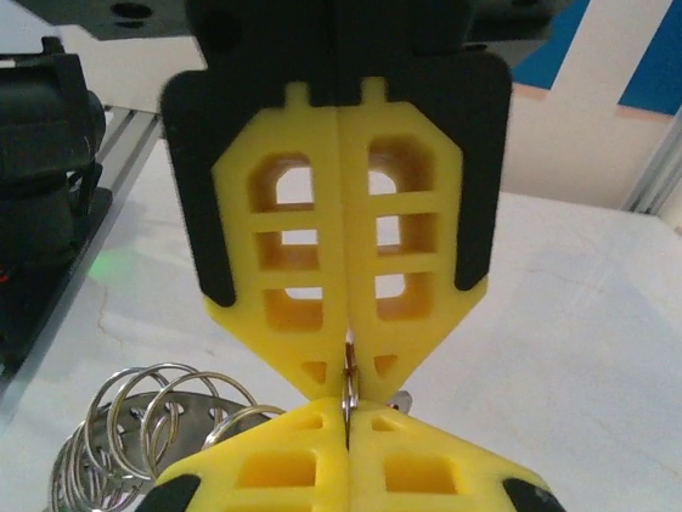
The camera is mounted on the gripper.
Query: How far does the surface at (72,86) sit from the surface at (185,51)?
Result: roughly 12.8 inches
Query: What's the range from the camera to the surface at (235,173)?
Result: 2.9 inches, roughly.
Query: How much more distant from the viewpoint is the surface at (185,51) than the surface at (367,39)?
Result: 19.7 inches behind.
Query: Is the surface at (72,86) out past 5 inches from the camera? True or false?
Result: true
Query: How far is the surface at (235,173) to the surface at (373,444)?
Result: Best guess: 1.8 inches.
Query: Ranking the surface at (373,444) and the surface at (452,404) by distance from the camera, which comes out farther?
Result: It's the surface at (452,404).
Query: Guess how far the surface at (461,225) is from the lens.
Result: About 3.1 inches.
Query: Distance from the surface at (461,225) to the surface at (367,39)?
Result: About 1.3 inches apart.
